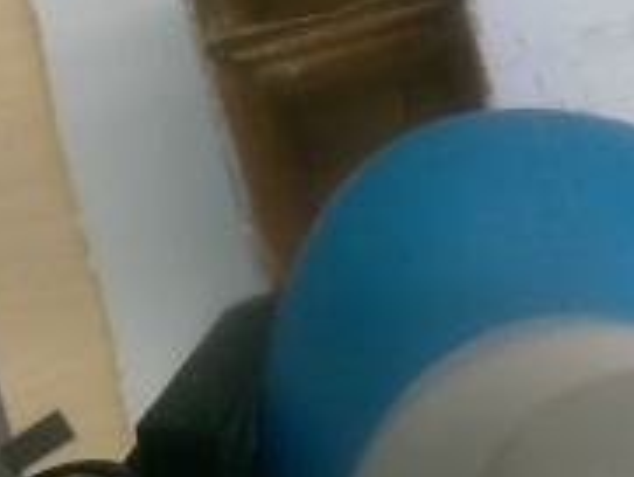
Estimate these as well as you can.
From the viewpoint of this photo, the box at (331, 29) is 12.8 inches away.
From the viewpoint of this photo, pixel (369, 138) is 17.9 inches away.
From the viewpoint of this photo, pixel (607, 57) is 17.3 inches away.
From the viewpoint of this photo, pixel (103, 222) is 19.2 inches away.
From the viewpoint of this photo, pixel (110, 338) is 19.5 inches away.
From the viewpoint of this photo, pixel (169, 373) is 18.9 inches away.
